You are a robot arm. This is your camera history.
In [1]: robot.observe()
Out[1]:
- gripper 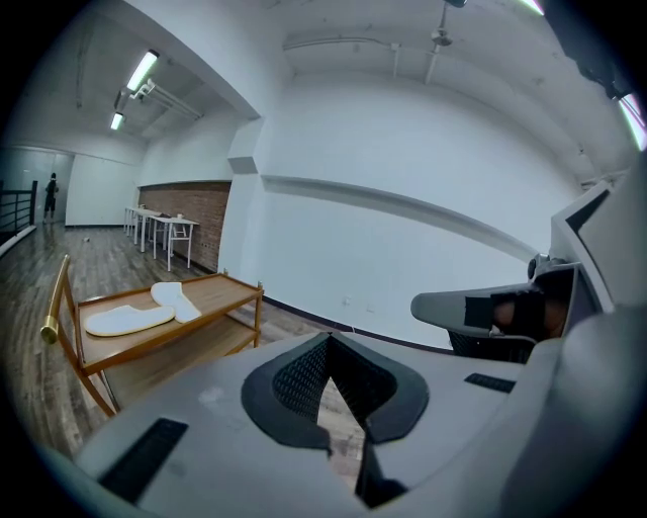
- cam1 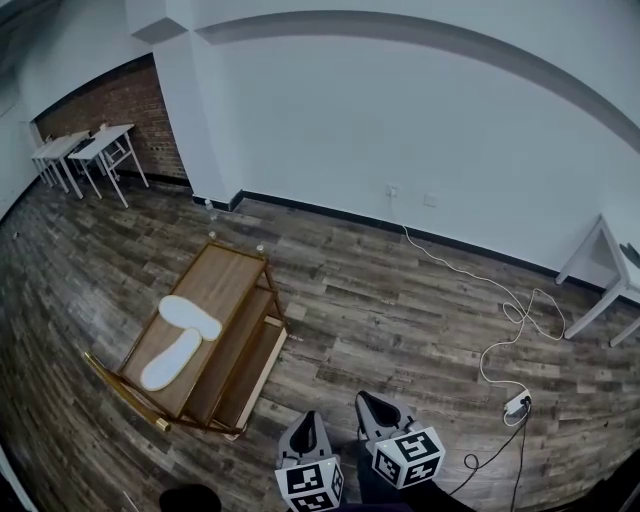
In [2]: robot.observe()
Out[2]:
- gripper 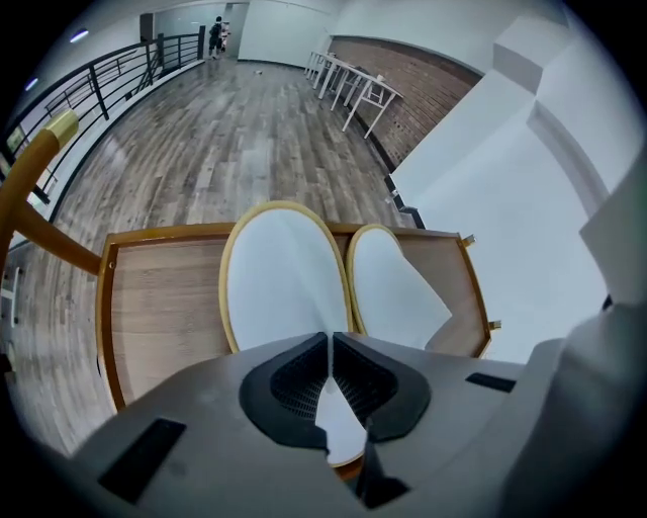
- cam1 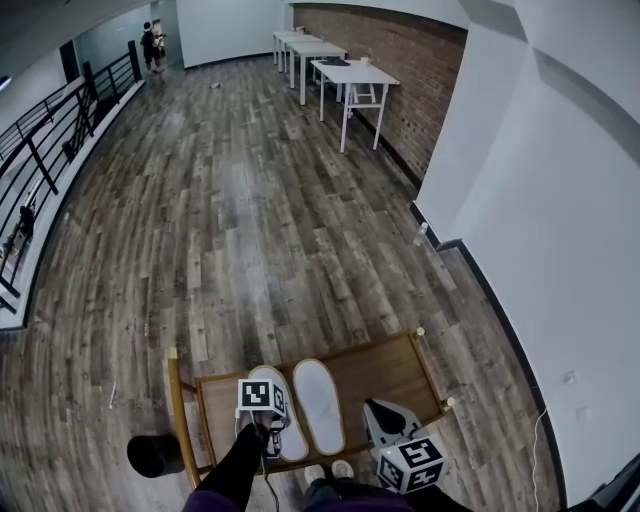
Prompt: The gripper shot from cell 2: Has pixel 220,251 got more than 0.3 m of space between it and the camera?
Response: No

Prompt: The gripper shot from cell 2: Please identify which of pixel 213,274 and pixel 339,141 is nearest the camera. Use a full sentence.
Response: From the camera's viewpoint, the closer of pixel 213,274 and pixel 339,141 is pixel 213,274.

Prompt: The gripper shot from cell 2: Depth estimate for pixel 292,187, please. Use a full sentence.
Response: The camera sees pixel 292,187 at a depth of 1.03 m.

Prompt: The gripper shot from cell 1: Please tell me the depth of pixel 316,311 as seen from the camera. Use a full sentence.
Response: Pixel 316,311 appears at a camera distance of 1.65 m.

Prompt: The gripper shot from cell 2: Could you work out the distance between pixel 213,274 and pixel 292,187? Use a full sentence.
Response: The Euclidean distance from pixel 213,274 to pixel 292,187 measures 1.06 m.

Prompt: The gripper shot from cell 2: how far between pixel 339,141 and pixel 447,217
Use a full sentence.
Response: The straight-line distance between pixel 339,141 and pixel 447,217 is 1.39 m.

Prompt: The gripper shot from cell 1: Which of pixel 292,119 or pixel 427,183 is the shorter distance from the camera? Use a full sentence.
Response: Between pixel 292,119 and pixel 427,183, the one that comes first in depth is pixel 427,183.

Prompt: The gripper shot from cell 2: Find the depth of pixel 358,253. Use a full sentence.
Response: The distance between the camera and pixel 358,253 comes out to 0.17 m.

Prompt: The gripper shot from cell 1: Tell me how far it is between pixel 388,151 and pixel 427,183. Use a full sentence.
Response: As the crow flies, pixel 388,151 to pixel 427,183 is 0.46 m.

